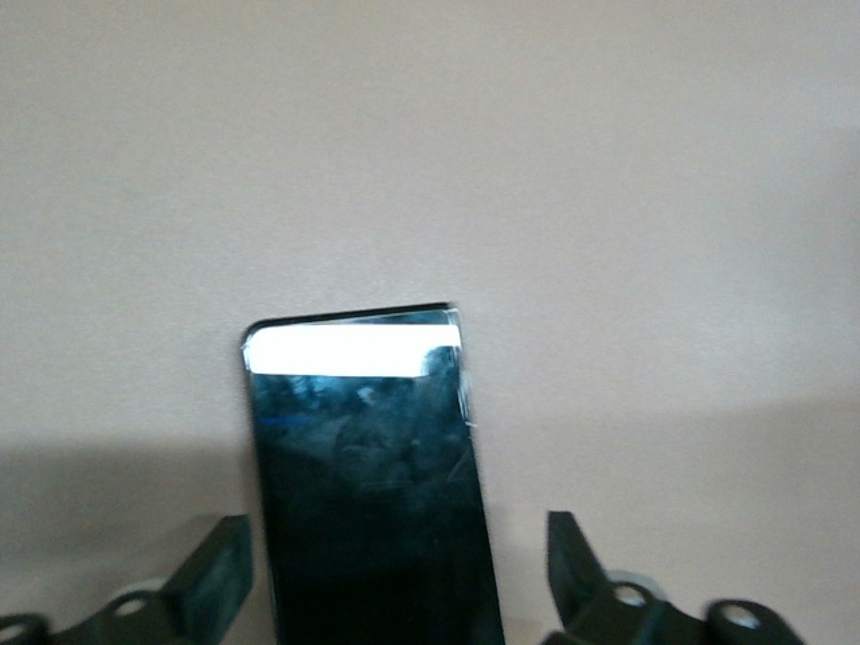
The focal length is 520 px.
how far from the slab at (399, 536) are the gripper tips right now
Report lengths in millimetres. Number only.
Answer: 11
